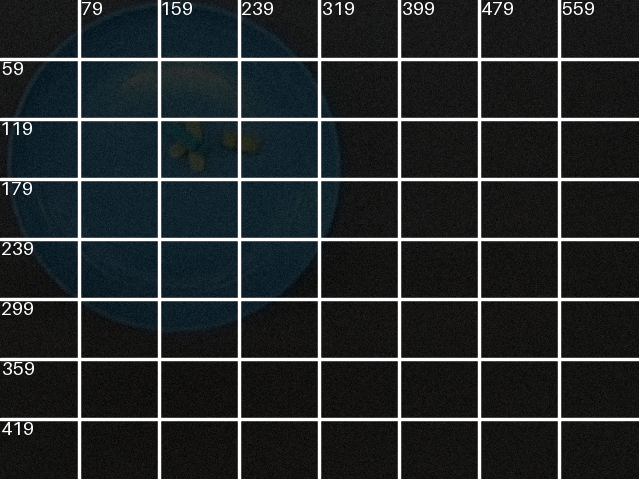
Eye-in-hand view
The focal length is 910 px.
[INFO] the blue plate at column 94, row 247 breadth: 19.8 cm
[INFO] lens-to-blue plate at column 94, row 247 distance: 56.1 cm
